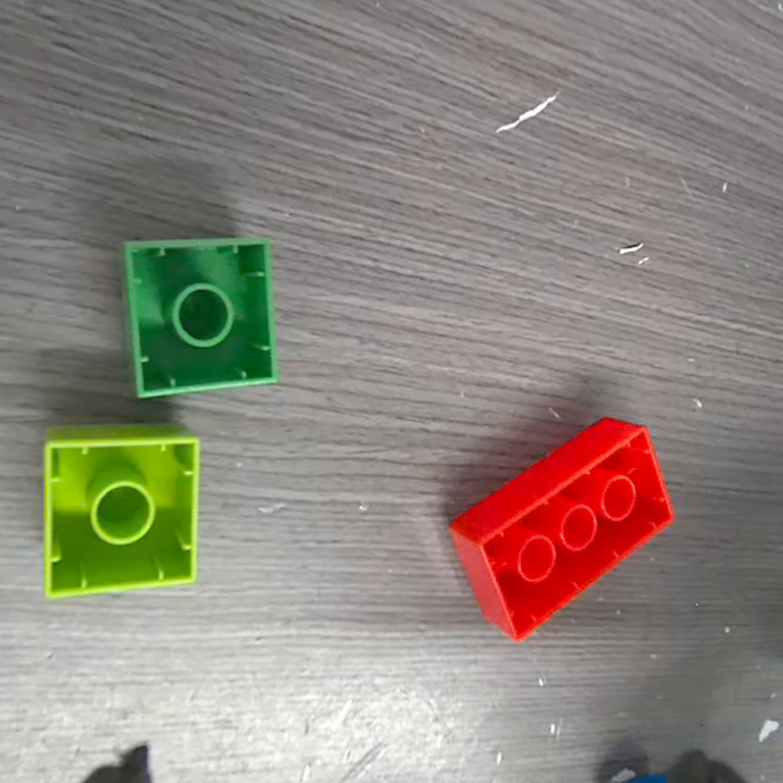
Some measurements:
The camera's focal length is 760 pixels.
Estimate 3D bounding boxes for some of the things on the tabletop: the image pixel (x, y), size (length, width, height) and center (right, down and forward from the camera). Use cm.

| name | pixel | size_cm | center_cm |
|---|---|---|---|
| lime green toy block | [121, 511] | [3.4, 3.1, 2.3] | [-6.3, 2.3, 17.8] |
| lime green toy block | [201, 313] | [3.1, 3.0, 2.1] | [-4.6, -1.7, 18.1] |
| red toy block | [531, 547] | [6.8, 4.0, 2.4] | [4.8, 3.5, 23.0] |

